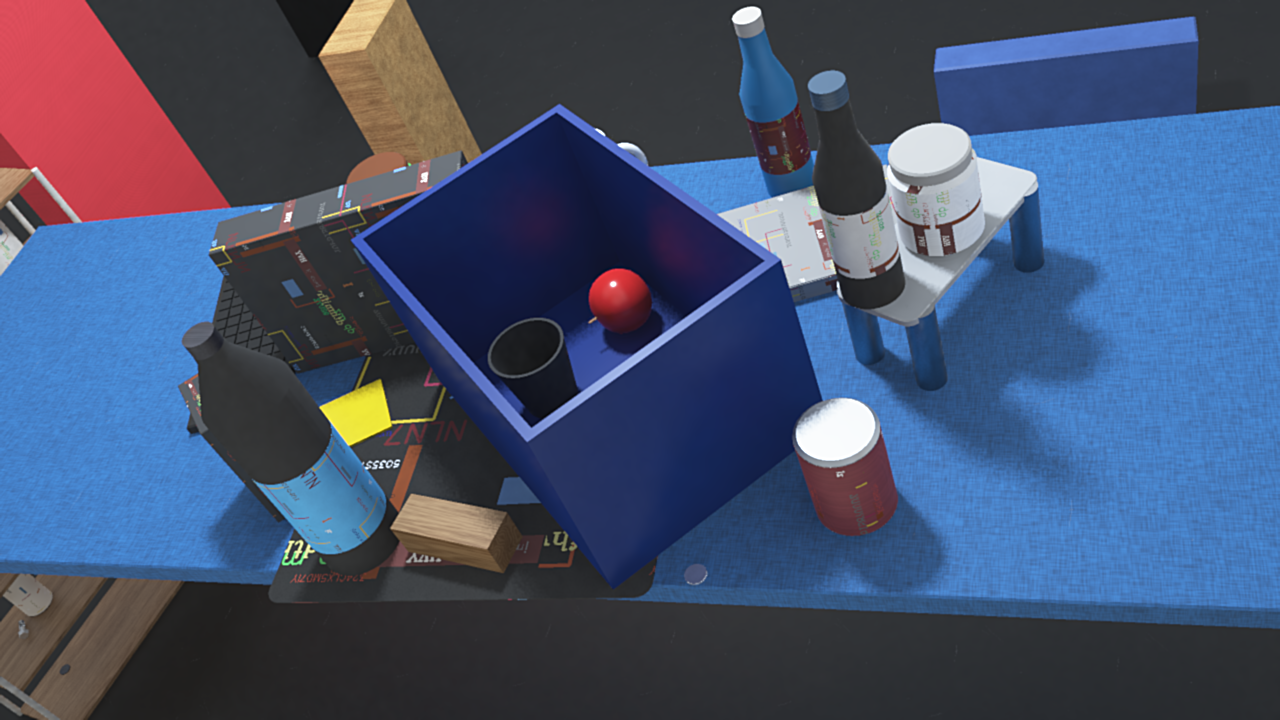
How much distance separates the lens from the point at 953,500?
1055 mm

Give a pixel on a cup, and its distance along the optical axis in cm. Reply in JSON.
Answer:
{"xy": [528, 356], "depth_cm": 128.0}

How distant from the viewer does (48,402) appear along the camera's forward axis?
156.4 cm

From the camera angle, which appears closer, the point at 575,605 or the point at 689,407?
the point at 689,407

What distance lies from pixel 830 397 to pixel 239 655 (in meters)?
1.405

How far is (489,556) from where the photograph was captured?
1131 mm

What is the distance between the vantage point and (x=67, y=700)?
2178 millimetres

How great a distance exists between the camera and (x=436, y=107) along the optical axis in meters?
2.610

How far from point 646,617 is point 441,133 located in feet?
4.020

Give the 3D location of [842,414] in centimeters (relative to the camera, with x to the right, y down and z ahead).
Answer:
(17.1, 4.6, 101.4)

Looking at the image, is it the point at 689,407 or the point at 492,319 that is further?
the point at 492,319

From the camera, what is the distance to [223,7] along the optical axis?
4087 mm

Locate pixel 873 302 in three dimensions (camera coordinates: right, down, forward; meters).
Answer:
(0.212, -0.052, 1.090)

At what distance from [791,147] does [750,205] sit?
81 mm

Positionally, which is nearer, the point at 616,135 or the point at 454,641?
the point at 454,641

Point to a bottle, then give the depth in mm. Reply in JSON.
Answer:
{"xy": [292, 452], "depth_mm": 1077}

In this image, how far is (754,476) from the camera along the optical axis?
112.8 centimetres

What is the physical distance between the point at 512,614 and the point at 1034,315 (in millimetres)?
1143

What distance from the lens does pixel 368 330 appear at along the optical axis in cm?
140.2
